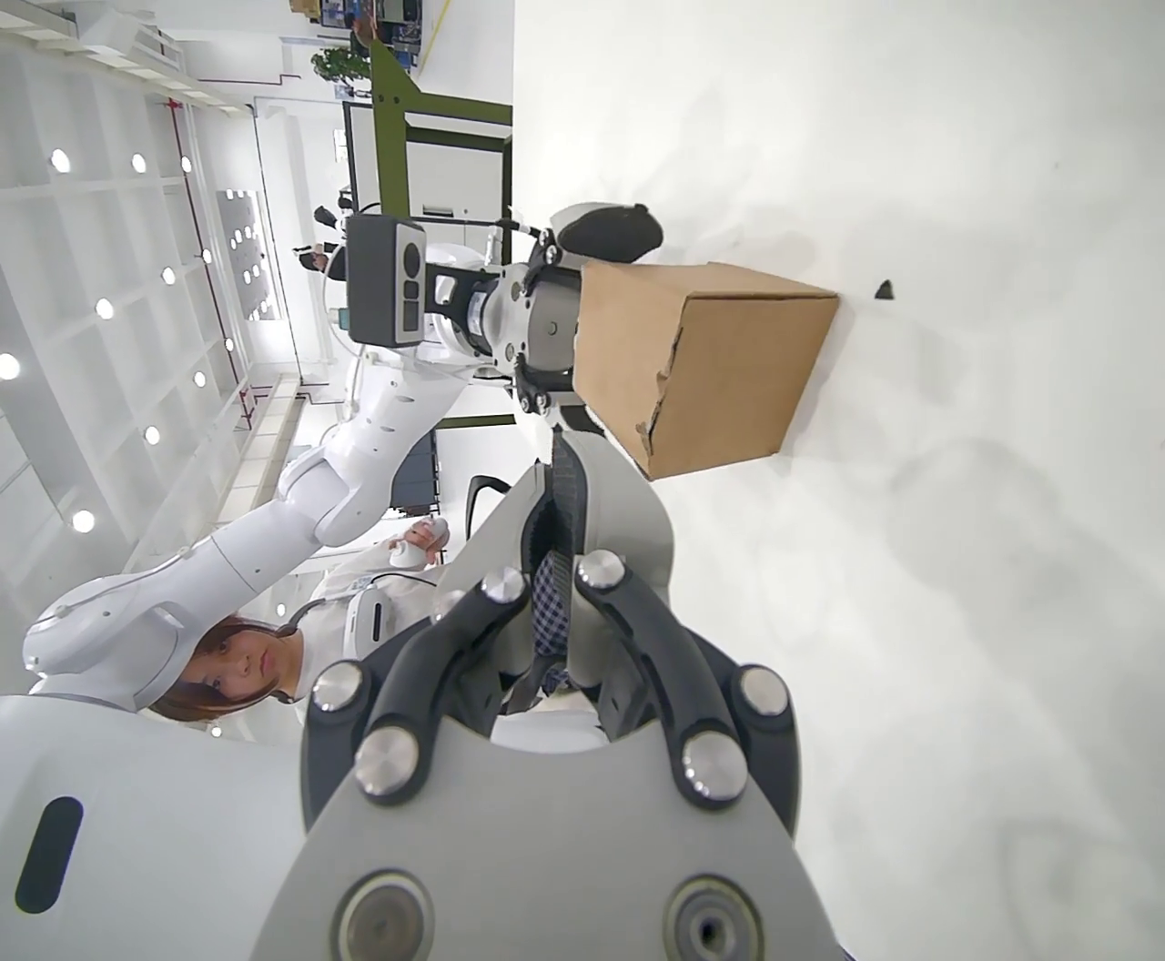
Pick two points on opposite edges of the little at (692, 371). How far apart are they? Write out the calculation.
Real span ≈ 11.3 cm
Edge pixels: (574, 359), (806, 384)
Apparent span = √((806 - 574)² + (384 - 359)²) = 233 px
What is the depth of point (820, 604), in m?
0.209
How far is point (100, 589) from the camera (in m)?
0.398
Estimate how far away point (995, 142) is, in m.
0.118
